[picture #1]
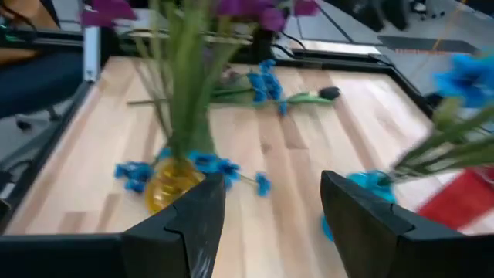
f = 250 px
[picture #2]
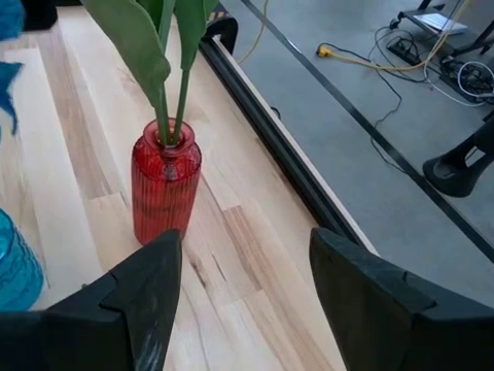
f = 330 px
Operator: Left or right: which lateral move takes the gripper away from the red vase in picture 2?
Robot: right
